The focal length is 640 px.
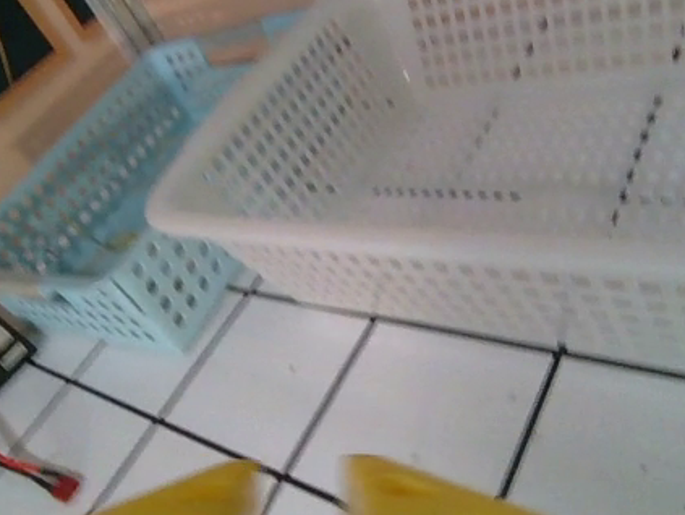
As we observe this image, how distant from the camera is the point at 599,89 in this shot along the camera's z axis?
0.410m

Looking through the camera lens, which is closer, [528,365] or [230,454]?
[528,365]

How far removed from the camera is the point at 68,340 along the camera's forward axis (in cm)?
46.0

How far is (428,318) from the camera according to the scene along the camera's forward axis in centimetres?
32.5

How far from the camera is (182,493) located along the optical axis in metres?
0.077

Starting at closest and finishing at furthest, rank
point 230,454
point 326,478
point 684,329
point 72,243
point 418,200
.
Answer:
point 684,329 → point 326,478 → point 230,454 → point 418,200 → point 72,243

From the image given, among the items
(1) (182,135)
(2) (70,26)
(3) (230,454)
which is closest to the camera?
(3) (230,454)

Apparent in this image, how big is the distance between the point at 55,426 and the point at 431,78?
1.152 feet

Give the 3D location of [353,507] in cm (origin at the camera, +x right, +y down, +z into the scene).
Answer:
(0.1, 2.9, 7.5)

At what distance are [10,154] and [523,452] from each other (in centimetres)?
60.0

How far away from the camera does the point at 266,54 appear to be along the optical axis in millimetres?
408

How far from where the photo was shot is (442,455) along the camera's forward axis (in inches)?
11.10

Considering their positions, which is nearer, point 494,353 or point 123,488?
point 494,353

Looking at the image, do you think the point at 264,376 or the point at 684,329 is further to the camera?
the point at 264,376

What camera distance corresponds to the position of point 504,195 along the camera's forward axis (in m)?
0.380

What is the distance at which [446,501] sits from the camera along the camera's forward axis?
7.6cm

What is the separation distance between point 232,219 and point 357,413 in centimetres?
11.4

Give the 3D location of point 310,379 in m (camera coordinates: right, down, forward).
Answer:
(-0.018, 0.066, 0.343)

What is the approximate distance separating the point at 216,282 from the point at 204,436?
10.7 cm

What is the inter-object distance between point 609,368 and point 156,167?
17.62 inches

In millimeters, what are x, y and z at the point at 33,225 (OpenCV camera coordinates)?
(-254, -26, 504)

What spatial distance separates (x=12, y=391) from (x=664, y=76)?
47.8 centimetres

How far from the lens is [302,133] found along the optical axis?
0.409 meters
